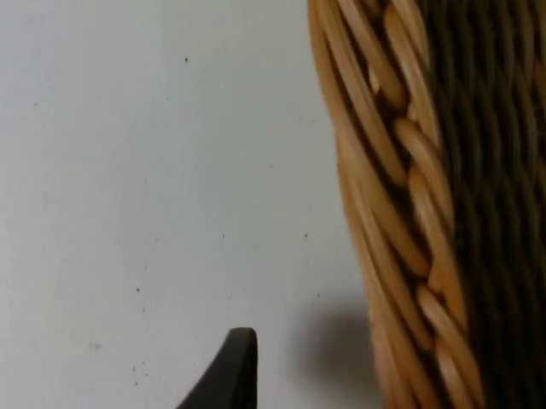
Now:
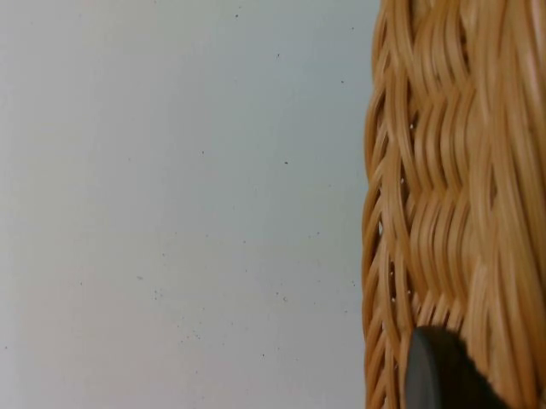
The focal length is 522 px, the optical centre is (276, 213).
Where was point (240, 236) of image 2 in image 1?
[288, 224]
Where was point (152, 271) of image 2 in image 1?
[118, 322]
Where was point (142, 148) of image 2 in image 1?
[57, 80]
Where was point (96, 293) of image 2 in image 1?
[16, 381]
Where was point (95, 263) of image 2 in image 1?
[2, 324]
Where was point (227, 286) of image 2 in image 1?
[278, 331]
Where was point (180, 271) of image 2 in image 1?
[176, 314]
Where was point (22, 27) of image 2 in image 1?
out of view
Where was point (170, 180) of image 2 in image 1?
[124, 133]
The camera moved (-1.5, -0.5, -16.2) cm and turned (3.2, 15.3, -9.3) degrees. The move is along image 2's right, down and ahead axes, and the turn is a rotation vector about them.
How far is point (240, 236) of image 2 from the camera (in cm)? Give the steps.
Match in image 1: (288, 224)
Lens distortion: small
Without the rotation = (288, 224) rotated by (-3.2, -15.3, 9.3) degrees = (142, 244)
Shift in x = 142 - 240 = -98 px
Pixels from centre = 142 - 276 = -134 px
Depth = (focal length * move right - pixels from centre * move ahead) / shift = (522 * (-1.5) - (-134) * (-16.2)) / (-98) = (-783 - 2170.8) / (-98) = -2953.8 / (-98) = 30.1 cm
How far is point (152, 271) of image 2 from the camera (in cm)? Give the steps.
Match in image 1: (118, 322)
Lens distortion: small
Without the rotation = (118, 322) rotated by (-3.2, -15.3, 9.3) degrees = (-77, 326)
Shift in x = -77 - 152 = -229 px
Pixels from centre = -77 - 276 = -353 px
Depth = (focal length * move right - pixels from centre * move ahead) / shift = (522 * (-1.5) - (-353) * (-16.2)) / (-229) = (-783 - 5718.6) / (-229) = -6501.6 / (-229) = 28.4 cm
